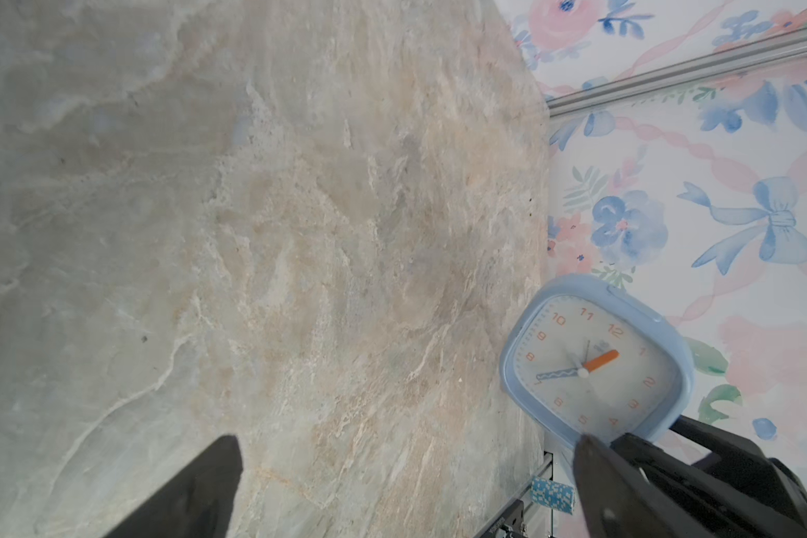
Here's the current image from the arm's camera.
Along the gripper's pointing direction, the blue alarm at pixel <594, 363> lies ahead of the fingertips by 9 centimeters.
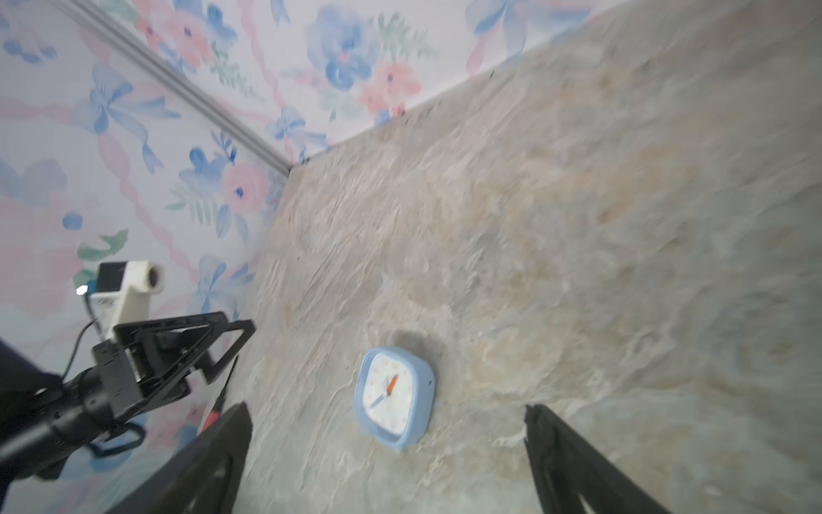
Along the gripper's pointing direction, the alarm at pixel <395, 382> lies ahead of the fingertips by 18 centimeters.
